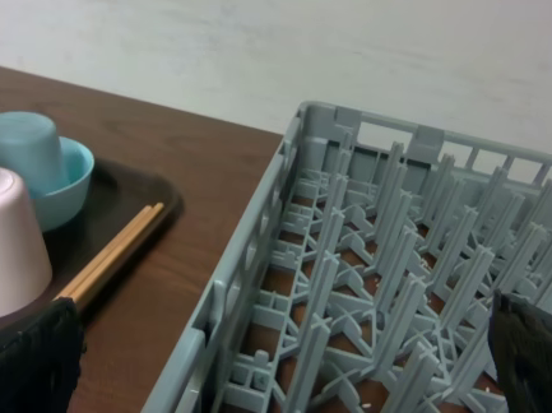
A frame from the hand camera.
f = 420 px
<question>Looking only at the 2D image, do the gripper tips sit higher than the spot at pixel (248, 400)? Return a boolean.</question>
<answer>True.</answer>
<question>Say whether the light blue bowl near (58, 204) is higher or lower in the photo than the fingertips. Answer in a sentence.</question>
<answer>The light blue bowl near (58, 204) is higher in the photo.</answer>
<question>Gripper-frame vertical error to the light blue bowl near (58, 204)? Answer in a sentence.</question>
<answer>The gripper should go 8.6 centimeters down.</answer>
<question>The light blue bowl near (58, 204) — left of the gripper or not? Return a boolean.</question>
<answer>true</answer>
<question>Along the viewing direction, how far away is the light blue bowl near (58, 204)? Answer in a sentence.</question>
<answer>It's roughly 33.7 centimeters from the lens.</answer>
